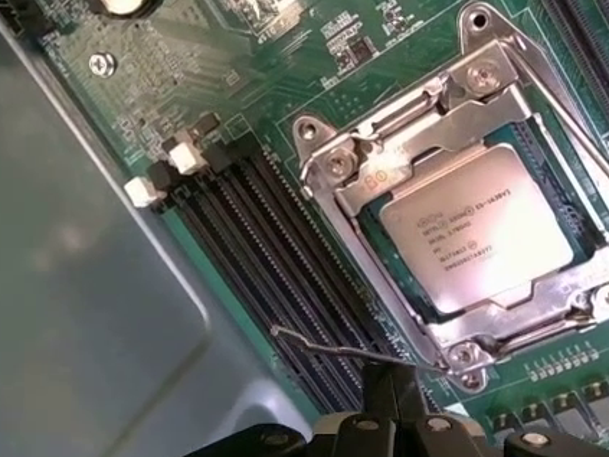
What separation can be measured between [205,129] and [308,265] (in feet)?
0.18

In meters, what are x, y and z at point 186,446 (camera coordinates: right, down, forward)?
(-0.034, 0.063, 0.168)

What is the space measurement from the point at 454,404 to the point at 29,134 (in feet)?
0.52

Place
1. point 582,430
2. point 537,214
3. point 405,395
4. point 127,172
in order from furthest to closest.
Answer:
point 127,172 > point 582,430 > point 537,214 > point 405,395

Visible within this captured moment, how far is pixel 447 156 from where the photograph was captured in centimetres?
15.0

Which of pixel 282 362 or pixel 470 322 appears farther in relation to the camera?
pixel 282 362

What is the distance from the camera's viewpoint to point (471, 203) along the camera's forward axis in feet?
0.50

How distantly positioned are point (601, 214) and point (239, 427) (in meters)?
0.13

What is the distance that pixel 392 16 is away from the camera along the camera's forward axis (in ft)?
0.48

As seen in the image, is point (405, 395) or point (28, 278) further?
point (28, 278)

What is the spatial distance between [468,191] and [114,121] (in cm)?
11.6

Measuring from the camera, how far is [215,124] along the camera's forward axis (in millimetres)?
175

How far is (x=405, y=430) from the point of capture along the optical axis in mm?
113

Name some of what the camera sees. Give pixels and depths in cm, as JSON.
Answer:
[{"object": "thin lever", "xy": [333, 351], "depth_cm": 19.0}, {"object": "cpu", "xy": [478, 225], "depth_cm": 15.4}]

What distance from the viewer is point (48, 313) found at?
0.15 m

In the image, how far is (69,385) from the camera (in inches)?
5.83

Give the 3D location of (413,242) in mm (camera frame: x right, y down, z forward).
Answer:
(32, 4, 162)

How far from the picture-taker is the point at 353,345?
18.7cm
